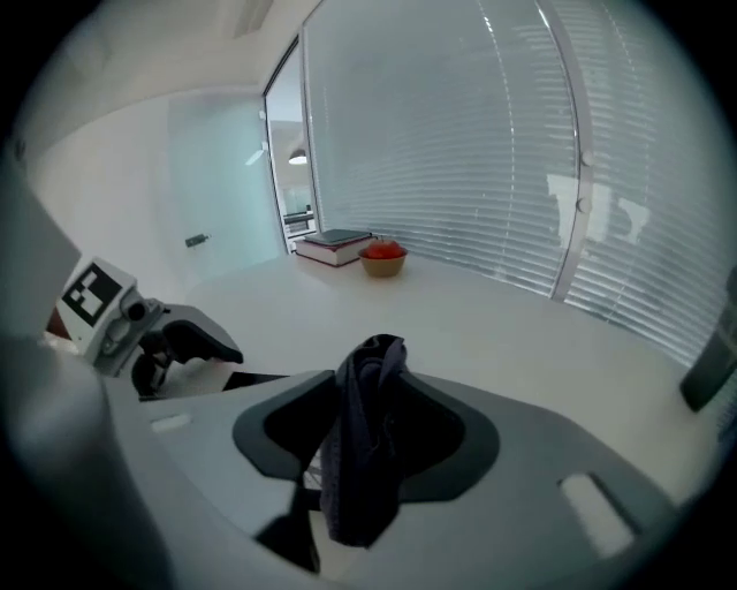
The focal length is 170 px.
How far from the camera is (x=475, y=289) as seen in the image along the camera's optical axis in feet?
1.05

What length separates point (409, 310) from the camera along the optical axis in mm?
272

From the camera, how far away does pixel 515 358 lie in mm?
166

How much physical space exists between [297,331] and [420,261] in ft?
1.24

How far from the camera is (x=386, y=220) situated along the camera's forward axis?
0.63 m

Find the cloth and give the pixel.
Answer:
[362, 451]

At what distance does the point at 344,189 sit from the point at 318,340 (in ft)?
2.41

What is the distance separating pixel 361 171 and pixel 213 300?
0.67m

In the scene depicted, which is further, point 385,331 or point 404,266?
point 404,266

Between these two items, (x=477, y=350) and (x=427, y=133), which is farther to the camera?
(x=427, y=133)

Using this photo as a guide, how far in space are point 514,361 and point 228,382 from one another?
0.33 metres

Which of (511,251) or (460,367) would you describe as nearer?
(460,367)

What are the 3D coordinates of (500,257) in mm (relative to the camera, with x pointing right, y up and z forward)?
(336, 81, 379)

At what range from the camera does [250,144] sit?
3.857 ft

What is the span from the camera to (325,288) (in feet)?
1.18

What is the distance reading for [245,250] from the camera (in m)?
1.50

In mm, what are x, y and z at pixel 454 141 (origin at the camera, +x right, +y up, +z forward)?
(221, 385, 342)

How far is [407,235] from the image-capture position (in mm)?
582
